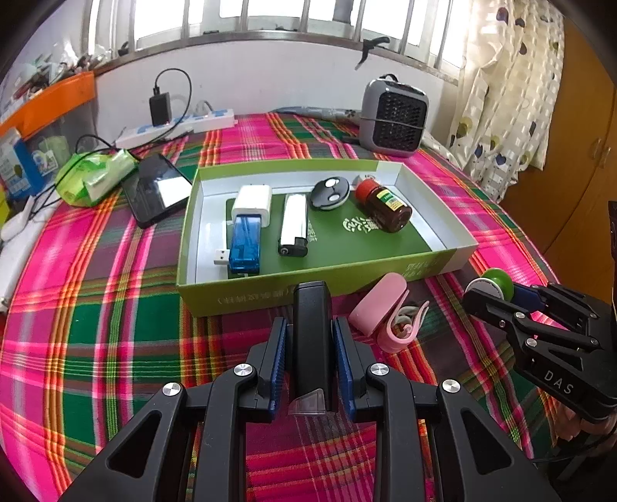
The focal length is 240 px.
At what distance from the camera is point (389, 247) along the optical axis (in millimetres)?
205

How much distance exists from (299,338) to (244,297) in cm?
5.0

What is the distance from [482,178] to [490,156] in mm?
147

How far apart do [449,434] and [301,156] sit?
0.337 m

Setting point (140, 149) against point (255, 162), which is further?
point (140, 149)

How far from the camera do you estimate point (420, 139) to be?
0.336 metres

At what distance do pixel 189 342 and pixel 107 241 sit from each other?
151 mm

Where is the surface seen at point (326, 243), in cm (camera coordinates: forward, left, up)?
(19.9, -1.6, 1.6)

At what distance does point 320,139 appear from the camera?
378 mm

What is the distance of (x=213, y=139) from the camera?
0.338 metres

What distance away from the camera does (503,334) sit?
0.154 meters

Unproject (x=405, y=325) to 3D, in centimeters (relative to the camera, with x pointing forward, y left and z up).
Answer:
(14.3, -6.4, -4.1)

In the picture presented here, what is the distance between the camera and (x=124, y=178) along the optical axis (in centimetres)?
23.4

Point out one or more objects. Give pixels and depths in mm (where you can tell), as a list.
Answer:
- brown bottle [386, 206]: 202 mm
- orange-lidded bin [50, 104]
- round key fob [330, 193]: 221 mm
- curtain [508, 97]
- white lighter [293, 228]: 191 mm
- grey heater [393, 116]: 305 mm

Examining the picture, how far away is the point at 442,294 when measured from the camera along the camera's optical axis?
179 mm

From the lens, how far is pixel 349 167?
0.818 ft

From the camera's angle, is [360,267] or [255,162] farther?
[255,162]

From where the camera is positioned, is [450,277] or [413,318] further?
[450,277]
